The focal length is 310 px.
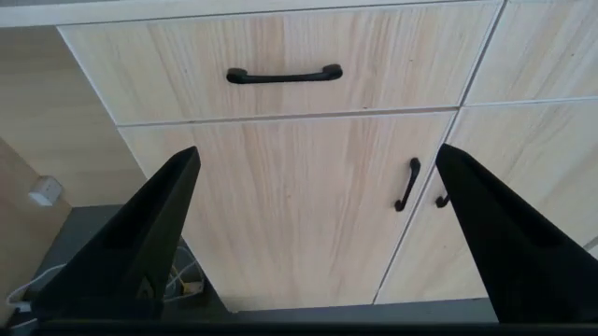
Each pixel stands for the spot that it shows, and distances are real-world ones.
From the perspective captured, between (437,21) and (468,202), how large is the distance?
321 millimetres

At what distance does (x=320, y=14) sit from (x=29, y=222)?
132.9 centimetres

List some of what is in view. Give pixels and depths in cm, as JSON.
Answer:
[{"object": "drawer", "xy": [279, 76], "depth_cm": 36.3}]

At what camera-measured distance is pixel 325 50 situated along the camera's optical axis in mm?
358

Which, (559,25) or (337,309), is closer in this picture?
(559,25)

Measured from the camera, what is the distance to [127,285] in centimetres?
6.6

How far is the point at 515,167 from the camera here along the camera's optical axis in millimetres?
591

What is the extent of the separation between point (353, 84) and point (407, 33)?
0.279ft

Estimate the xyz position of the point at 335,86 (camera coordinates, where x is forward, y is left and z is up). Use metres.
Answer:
(0.396, -0.048, 0.102)

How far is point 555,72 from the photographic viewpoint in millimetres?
441

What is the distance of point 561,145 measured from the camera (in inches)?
22.41

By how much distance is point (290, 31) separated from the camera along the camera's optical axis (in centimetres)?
33.7

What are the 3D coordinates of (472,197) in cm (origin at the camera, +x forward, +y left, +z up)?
(10.0, -5.7, -1.1)

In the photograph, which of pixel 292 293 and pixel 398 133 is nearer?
pixel 398 133

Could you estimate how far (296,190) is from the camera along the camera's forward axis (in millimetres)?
554

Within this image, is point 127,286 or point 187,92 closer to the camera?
point 127,286

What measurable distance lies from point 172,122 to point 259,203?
9.00 inches

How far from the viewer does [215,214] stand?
58.8 centimetres
